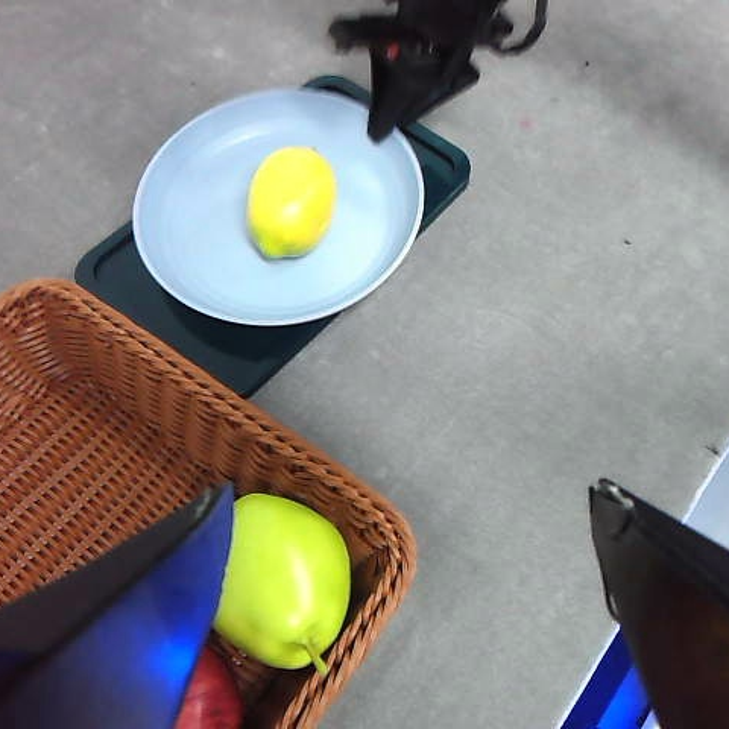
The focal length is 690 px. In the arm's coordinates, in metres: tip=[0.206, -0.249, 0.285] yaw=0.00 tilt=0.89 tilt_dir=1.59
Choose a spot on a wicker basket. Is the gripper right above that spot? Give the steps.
Wicker basket: pixel (56, 412)
Going straight down, the gripper lands at: (429, 678)
Error right in the image ≈ -0.229 m
Error up in the image ≈ 0.150 m
Image right, in the arm's axes = (cos(yaw), sin(yaw)) = (cos(0.00), sin(0.00)) = (1.000, 0.000)
Image up, in the arm's axes = (-sin(yaw), cos(yaw)) = (0.000, 1.000)
Move = error right × image right + error up × image up = -0.229 × (1.000, 0.000) + 0.150 × (0.000, 1.000) = (-0.229, 0.150) m
Goal = tip + move = (0.206, -0.249) + (-0.229, 0.150) = (-0.023, -0.099) m
Length of the move = √((-0.229)² + 0.150²) = 0.274 m
Lined up (within 0.02 m)? 0.274 ≥ 0.02, so no
